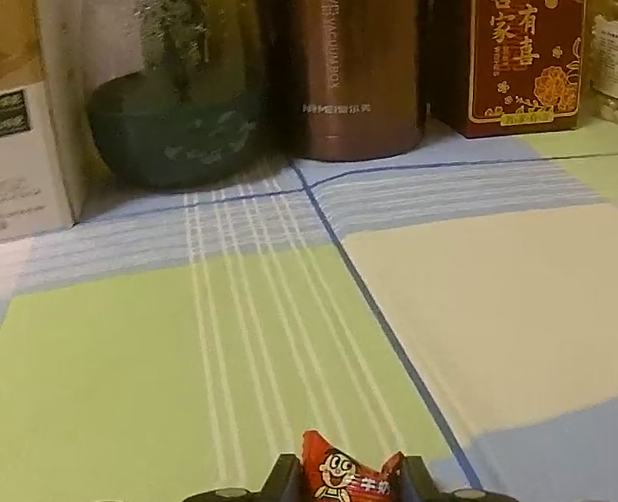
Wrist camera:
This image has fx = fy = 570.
(1) does the surface at <556, 478> sit further than 26 centimetres away from the lens
Format: JSON
Solution: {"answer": false}
(2) What's farther from the viewpoint: the surface at <54, 64> or the red candy at <351, 494>? Format: JSON
Solution: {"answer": "surface at <54, 64>"}
(3) Measure the straight-line distance from the red candy at <351, 494> to the counter at <520, 274>. Report lengths in centimeters. Round it. Format: JSON
Solution: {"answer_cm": 16}
